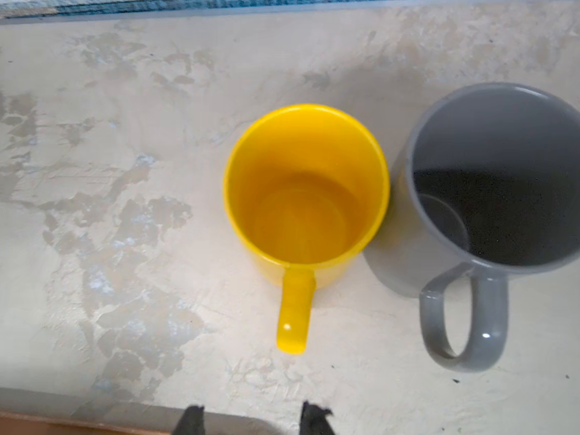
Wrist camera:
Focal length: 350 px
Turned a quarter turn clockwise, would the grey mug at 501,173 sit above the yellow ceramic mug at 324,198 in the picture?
No

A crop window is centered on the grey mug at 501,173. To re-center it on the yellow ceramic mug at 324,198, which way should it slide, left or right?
Left

